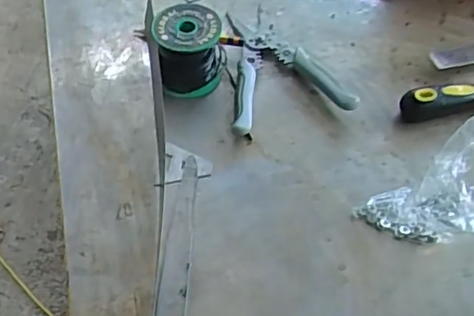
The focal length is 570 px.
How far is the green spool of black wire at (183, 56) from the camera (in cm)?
60.5
